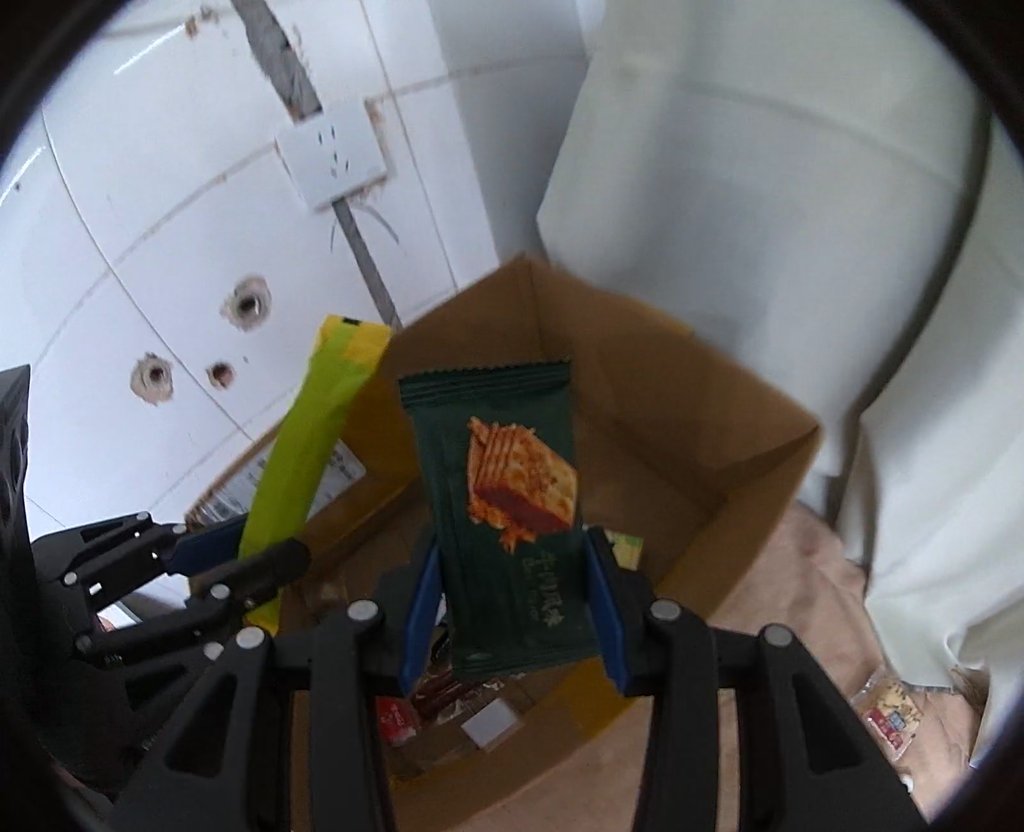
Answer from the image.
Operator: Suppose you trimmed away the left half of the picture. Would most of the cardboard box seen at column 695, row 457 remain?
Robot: yes
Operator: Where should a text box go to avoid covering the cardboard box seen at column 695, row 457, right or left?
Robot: left
